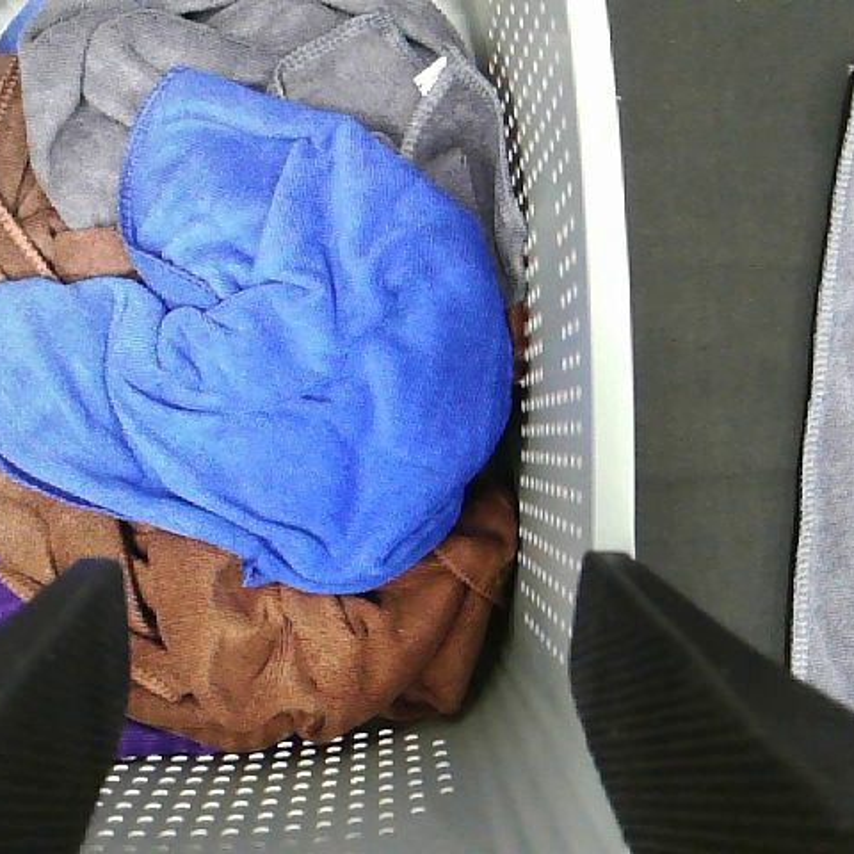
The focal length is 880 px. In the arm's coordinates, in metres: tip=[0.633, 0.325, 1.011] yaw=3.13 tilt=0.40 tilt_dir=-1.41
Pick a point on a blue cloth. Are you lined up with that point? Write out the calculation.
Blue cloth: at (289, 401)
Spot straight below the gripper: (374, 485)
Gap right in the picture ≈ -0.033 m
Gap up in the picture ≈ 0.032 m
Picture right, in the arm's axes = (cos(yaw), sin(yaw)) = (cos(3.13), sin(3.13)) = (-1.000, 0.012)
Picture up, in the arm's axes = (-sin(yaw), cos(yaw)) = (-0.012, -1.000)
Move = gap right × picture right + gap up × picture up = -0.033 × (-1.000, 0.012) + 0.032 × (-0.012, -1.000) = (0.033, -0.032) m
New position = tip + move = (0.633, 0.325) + (0.033, -0.032) = (0.666, 0.293) m
Length of the move = √(0.033² + (-0.032)²) = 0.046 m
Lined up (within 0.02 m)? 0.046 ≥ 0.02, so no
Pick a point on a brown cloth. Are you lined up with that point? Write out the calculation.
Brown cloth: at (241, 668)
Spot straight below the gripper: (374, 485)
Gap right in the picture ≈ -0.048 m
Gap up in the picture ≈ -0.067 m
Picture right, in the arm's axes = (cos(yaw), sin(yaw)) = (cos(3.13), sin(3.13)) = (-1.000, 0.012)
Picture up, in the arm's axes = (-sin(yaw), cos(yaw)) = (-0.012, -1.000)
Move = gap right × picture right + gap up × picture up = -0.048 × (-1.000, 0.012) + (-0.067) × (-0.012, -1.000) = (0.049, 0.066) m
New position = tip + move = (0.633, 0.325) + (0.049, 0.066) = (0.682, 0.391) m
Length of the move = √(0.049² + 0.066²) = 0.082 m
Lined up (within 0.02 m)? 0.082 ≥ 0.02, so no
